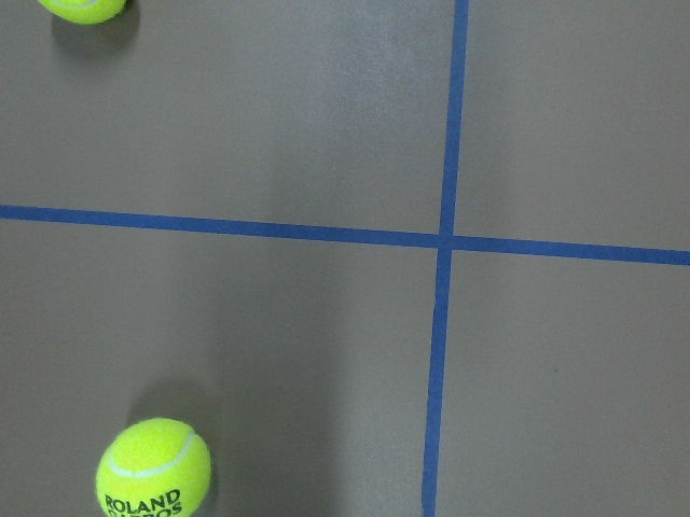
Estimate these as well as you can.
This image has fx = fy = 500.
Operator: Give me the direct distance from the spot at pixel x=137, y=310 to the spot at pixel x=248, y=287. Report lengths in centimetres.
Robot: 8.4 cm
Operator: Give me the direct distance from the spot at pixel x=385, y=331 to the spot at pixel x=352, y=289. Report lengths in centimetres.
Robot: 3.8 cm
Operator: Give me the direct distance from the spot at pixel x=224, y=460 to the spot at pixel x=81, y=214. Report lengths in centimetres.
Robot: 20.9 cm
Operator: What's the camera's distance to the spot at pixel x=385, y=331? Report lengths in centimetres.
Robot: 35.5 cm
Operator: How far away from the viewer does the spot at pixel x=81, y=214 sit? Report lengths in centimetres.
Robot: 37.0 cm
Operator: How far does the camera sit from the spot at pixel x=224, y=460? Report lengths in centimetres.
Robot: 35.6 cm
